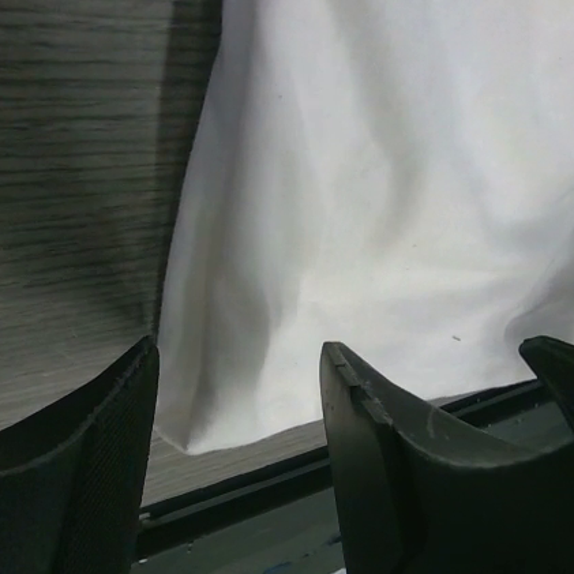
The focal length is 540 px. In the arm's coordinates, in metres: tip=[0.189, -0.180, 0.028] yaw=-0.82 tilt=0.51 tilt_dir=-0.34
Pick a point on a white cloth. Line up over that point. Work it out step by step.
White cloth: pixel (442, 138)
Where the gripper would land: (235, 338)
Error right in the image ≈ 0.057 m
Error up in the image ≈ 0.051 m
Image right, in the arm's axes = (cos(yaw), sin(yaw)) = (cos(-0.82), sin(-0.82)) = (0.682, -0.731)
Image up, in the arm's axes = (-sin(yaw), cos(yaw)) = (0.731, 0.682)
Move = error right × image right + error up × image up = 0.057 × (0.682, -0.731) + 0.051 × (0.731, 0.682) = (0.076, -0.007) m
Goal = tip + move = (0.189, -0.180) + (0.076, -0.007) = (0.265, -0.187) m
Distance to move = √(0.076² + (-0.007)²) = 0.076 m
Lined up already (within 0.02 m)? 0.076 ≥ 0.02, so no
